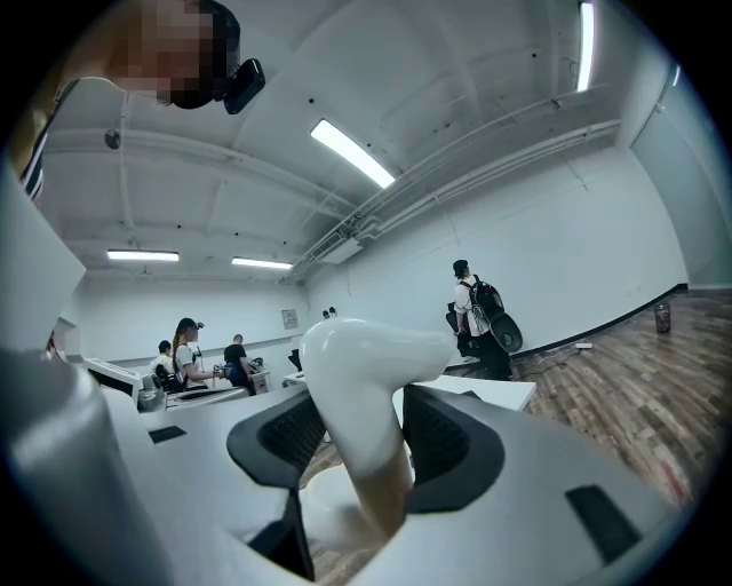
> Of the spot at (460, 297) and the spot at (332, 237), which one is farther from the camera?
The spot at (332, 237).
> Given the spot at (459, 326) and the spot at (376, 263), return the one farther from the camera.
The spot at (376, 263).
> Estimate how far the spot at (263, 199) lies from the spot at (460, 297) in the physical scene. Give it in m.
Around 3.24 metres.
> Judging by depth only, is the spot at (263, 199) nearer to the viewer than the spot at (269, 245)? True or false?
True.
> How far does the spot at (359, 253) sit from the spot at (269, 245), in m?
Around 2.06 metres.
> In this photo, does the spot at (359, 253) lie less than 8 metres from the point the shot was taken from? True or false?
True.
